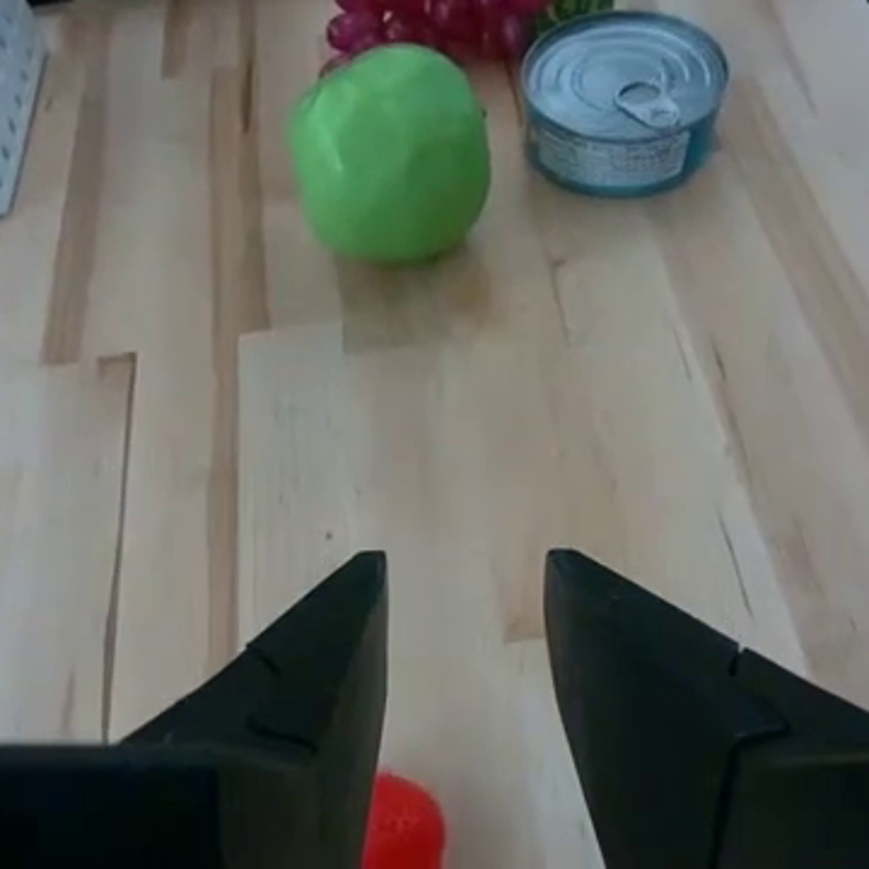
For the green apple at (387, 131), the width is 73 millimetres.
Comparing the green apple at (387, 131) and the can at (623, 73), the smaller distance from the camera belongs to the green apple.
